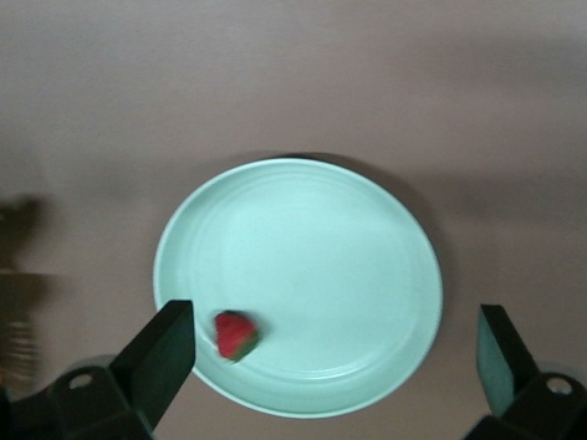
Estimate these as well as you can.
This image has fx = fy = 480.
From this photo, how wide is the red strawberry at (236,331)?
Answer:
1.2in.
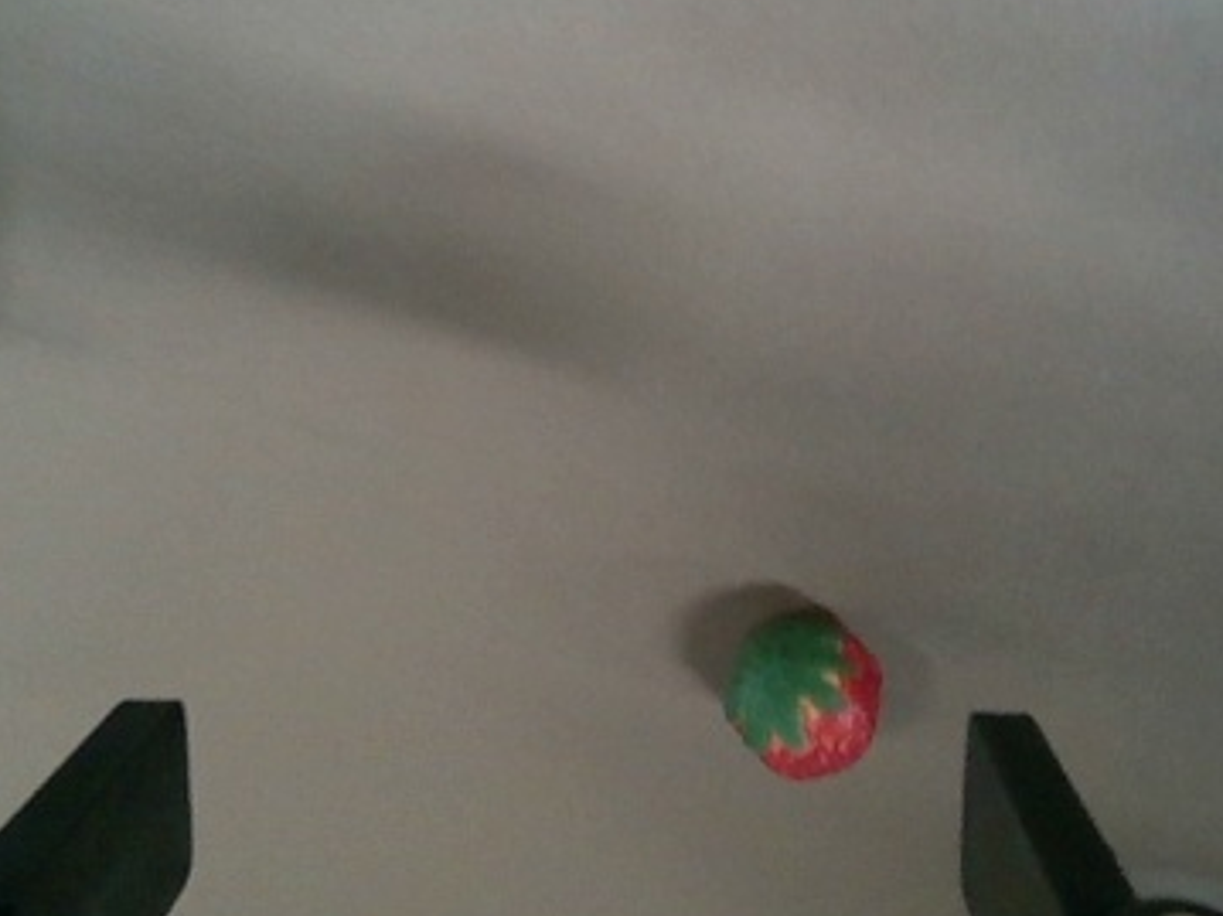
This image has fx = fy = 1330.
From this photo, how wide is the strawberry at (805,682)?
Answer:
1.3in.
